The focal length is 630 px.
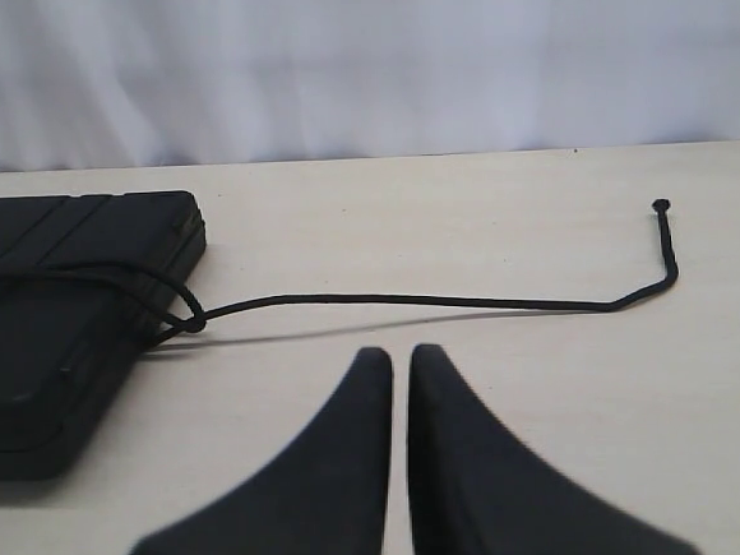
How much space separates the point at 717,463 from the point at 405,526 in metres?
0.168

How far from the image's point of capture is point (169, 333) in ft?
1.479

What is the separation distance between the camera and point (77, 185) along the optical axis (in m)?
0.731

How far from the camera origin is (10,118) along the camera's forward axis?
2.451ft

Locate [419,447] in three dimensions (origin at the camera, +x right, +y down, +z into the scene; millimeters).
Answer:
(8, 26, 99)

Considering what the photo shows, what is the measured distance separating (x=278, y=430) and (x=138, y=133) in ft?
1.633

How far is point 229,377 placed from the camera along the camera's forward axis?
428 mm

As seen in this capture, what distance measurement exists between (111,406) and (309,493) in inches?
15.17

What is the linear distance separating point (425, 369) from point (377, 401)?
14 mm

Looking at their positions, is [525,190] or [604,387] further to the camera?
[525,190]

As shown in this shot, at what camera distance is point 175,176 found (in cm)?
73.0

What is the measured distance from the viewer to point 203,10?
65.4 centimetres

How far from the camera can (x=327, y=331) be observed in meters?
0.462

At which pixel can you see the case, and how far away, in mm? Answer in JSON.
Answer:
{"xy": [63, 323], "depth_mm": 387}

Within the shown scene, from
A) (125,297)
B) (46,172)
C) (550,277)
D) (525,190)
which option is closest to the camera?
(125,297)

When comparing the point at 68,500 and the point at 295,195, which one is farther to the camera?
the point at 295,195

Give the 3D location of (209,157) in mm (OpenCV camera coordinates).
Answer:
(-193, -145, 757)

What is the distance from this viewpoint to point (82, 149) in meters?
0.764
